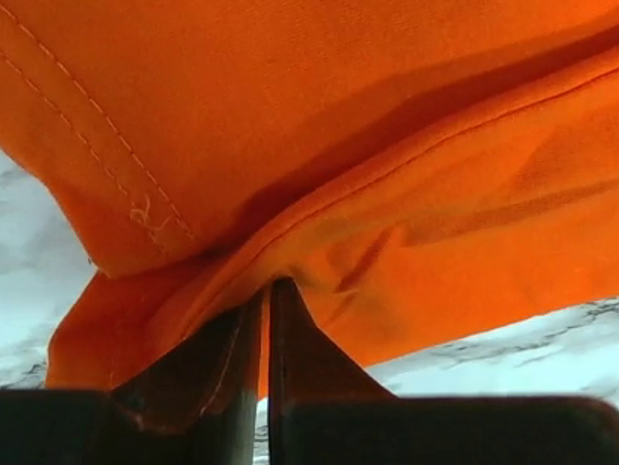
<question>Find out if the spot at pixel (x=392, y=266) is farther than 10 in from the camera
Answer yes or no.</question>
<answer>No</answer>
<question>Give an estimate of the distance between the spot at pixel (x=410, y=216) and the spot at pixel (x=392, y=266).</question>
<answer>1.9 cm</answer>
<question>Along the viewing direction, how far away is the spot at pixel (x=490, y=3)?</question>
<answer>9.5 cm</answer>
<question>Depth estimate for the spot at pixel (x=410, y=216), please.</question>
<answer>12.2 cm</answer>
